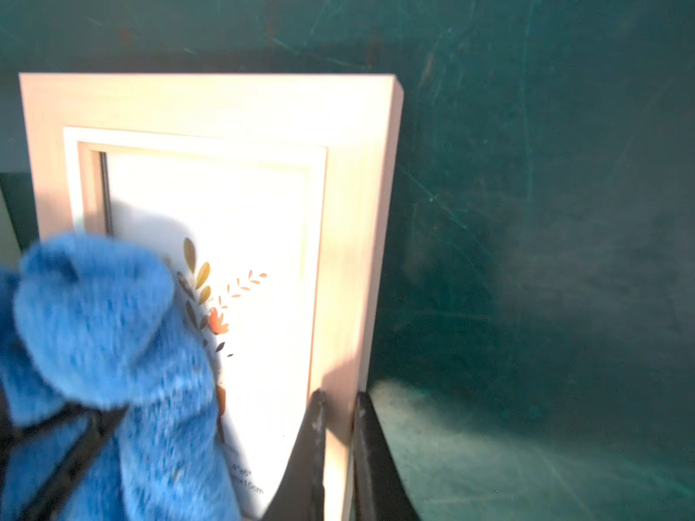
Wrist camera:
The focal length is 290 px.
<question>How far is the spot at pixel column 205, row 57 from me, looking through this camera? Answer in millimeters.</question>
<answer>About 99mm.</answer>
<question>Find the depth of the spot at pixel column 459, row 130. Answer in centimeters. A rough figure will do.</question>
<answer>The depth is 9cm.</answer>
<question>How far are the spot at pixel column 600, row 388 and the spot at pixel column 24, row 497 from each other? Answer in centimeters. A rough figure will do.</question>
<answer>Roughly 19cm in a straight line.</answer>
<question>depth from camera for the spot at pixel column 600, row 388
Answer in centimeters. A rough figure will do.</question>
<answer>I'd estimate 9cm.</answer>
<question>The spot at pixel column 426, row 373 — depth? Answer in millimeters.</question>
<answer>Maybe 103mm.</answer>
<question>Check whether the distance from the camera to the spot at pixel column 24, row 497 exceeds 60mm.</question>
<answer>Yes</answer>
